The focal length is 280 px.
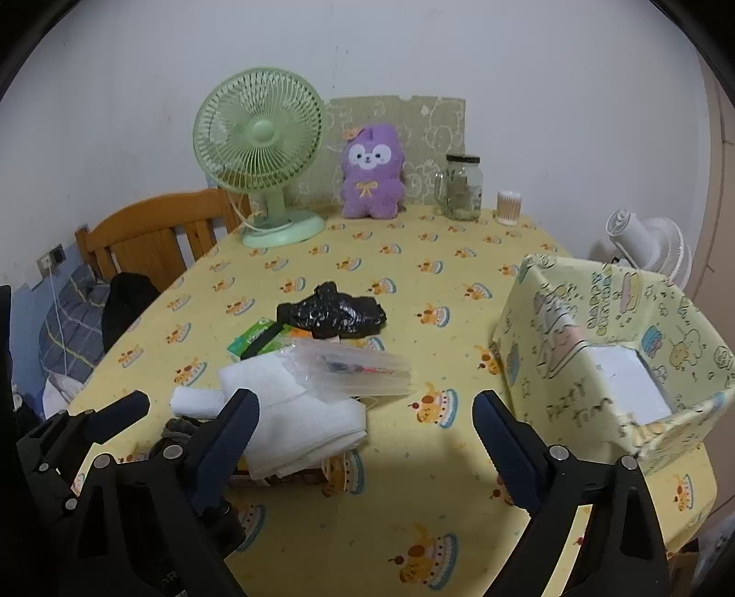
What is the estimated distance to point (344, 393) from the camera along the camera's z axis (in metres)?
0.165

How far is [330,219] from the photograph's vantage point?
1.938 ft

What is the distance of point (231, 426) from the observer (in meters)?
0.085

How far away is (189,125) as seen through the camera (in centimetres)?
53.1

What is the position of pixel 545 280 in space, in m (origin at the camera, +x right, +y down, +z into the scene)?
(0.113, -0.021, 0.151)

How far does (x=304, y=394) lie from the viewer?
0.158m

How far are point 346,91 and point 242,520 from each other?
73.4 centimetres

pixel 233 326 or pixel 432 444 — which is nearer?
pixel 432 444

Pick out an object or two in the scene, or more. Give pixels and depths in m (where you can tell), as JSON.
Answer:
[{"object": "clear bag", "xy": [354, 372]}, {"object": "open patterned box", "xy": [611, 349]}, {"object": "foam sheet", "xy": [294, 413], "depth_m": 0.148}]

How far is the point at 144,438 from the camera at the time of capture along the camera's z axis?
17.3 centimetres

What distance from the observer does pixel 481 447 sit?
0.169 metres

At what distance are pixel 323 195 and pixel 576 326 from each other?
0.657m

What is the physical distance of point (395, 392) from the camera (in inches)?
7.98

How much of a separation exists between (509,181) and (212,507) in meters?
0.758

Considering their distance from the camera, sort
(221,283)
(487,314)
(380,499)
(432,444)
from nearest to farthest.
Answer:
(380,499)
(432,444)
(487,314)
(221,283)

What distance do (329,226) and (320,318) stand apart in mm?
348

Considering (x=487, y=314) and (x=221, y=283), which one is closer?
(x=487, y=314)

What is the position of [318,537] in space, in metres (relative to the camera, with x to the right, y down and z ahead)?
(-0.027, 0.130, 0.126)
